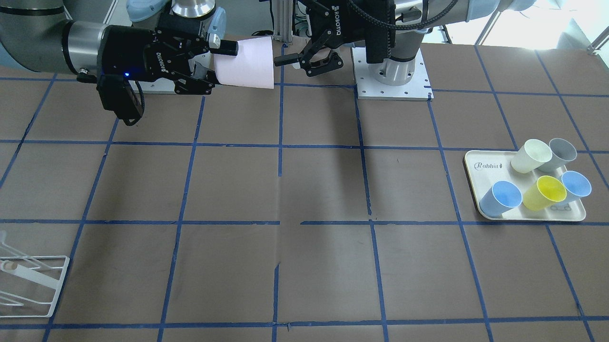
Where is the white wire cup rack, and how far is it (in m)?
(29, 286), 0.744 m
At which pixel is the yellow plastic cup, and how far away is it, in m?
(548, 190), 0.882 m
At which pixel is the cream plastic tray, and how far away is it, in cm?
(486, 168), 96.1 cm
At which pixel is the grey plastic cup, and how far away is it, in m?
(563, 153), 0.937 m
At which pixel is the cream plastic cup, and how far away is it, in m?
(534, 153), 0.939 m
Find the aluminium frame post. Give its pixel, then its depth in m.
(283, 9), 1.087 m
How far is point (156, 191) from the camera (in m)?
0.877
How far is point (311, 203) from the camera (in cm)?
88.5
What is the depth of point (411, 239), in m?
0.847
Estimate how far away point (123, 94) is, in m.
0.434
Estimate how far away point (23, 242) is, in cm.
79.7
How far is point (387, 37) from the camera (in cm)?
41.2
